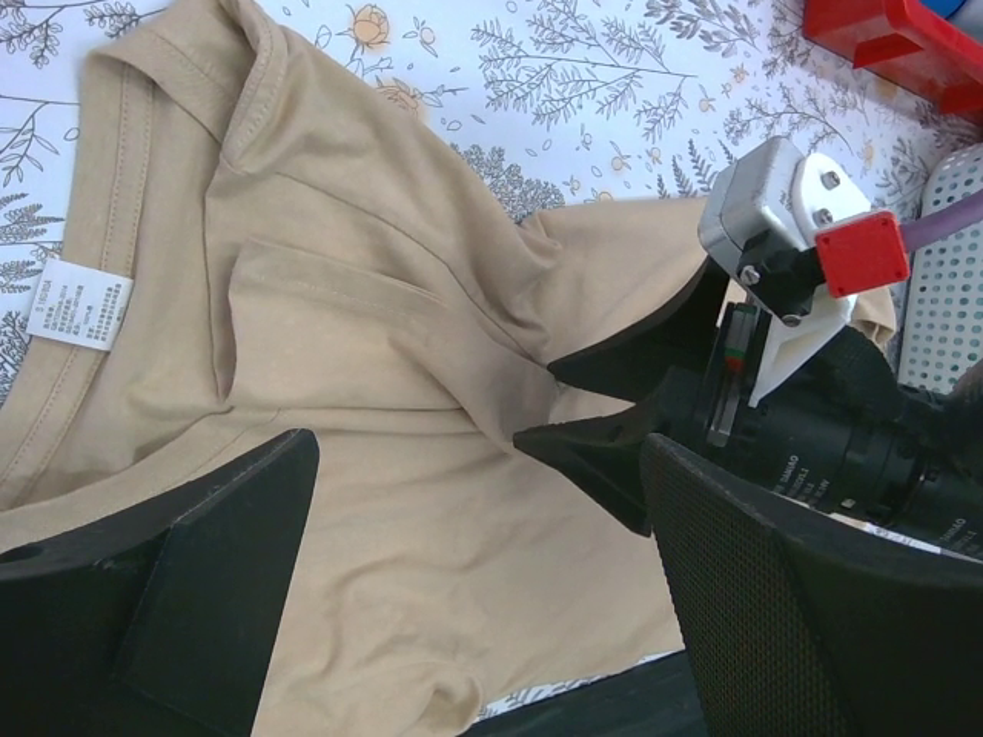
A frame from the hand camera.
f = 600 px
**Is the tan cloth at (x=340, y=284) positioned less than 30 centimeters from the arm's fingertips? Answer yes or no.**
yes

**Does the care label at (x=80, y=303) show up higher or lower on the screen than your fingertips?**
higher

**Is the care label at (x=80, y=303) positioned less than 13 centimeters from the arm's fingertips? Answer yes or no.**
no

